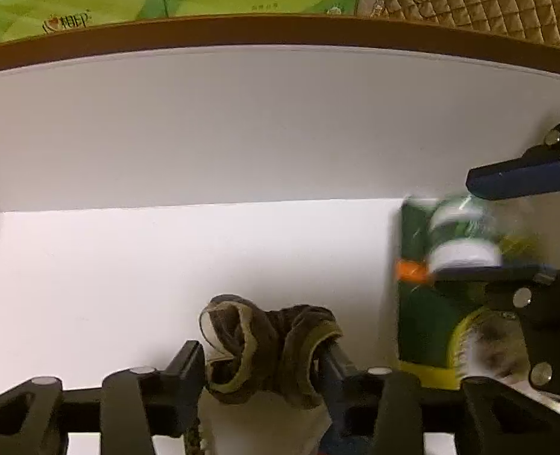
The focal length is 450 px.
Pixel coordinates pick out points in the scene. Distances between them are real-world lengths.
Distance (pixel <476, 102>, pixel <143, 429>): 7 inches
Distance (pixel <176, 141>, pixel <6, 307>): 5 inches
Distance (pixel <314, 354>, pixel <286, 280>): 3 inches
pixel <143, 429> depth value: 3 inches
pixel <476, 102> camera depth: 7 inches
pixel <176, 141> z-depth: 8 inches
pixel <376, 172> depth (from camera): 9 inches
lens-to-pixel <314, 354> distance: 6 inches
